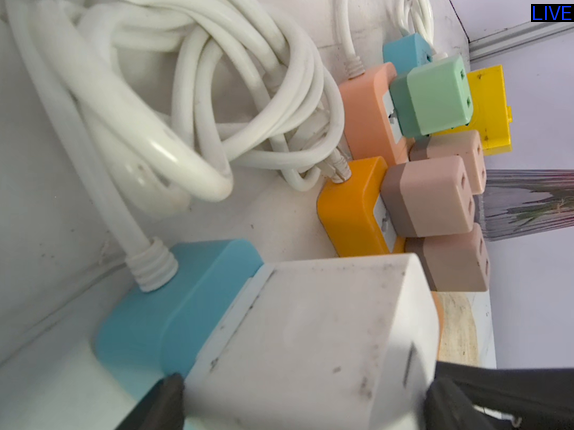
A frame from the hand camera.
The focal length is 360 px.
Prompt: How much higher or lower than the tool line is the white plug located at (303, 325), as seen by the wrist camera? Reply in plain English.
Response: Should be 0.020 m up.

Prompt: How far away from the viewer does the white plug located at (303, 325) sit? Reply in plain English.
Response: It's roughly 0.091 m from the lens.

